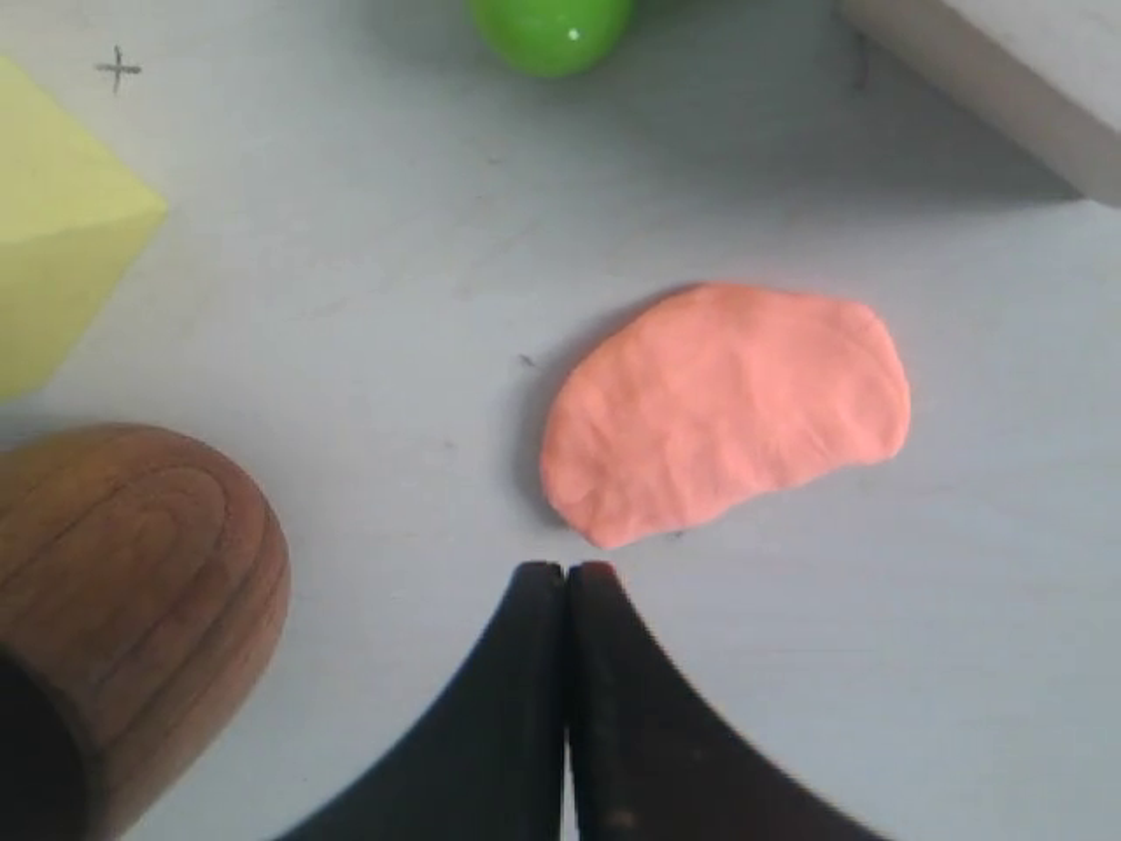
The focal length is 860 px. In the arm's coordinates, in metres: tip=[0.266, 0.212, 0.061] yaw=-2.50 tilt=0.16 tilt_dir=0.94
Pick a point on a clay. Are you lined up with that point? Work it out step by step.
Clay: at (738, 393)
Spot straight below the gripper: (611, 426)
Error right in the image ≈ 0.025 m
Error up in the image ≈ 0.010 m
Image right, in the arm's axes = (cos(yaw), sin(yaw)) = (cos(-2.50), sin(-2.50)) = (-0.801, -0.598)
Image up, in the arm's axes = (-sin(yaw), cos(yaw)) = (0.598, -0.801)
Move = error right · image right + error up · image up = 0.025 · (-0.801, -0.598) + 0.010 · (0.598, -0.801) = (-0.014, -0.023) m
Target = tip + move = (0.266, 0.212) + (-0.014, -0.023) = (0.252, 0.189) m
Distance to move = √((-0.014)² + (-0.023)²) = 0.027 m
Lined up (within 0.02 m)? 0.027 ≥ 0.02, so no
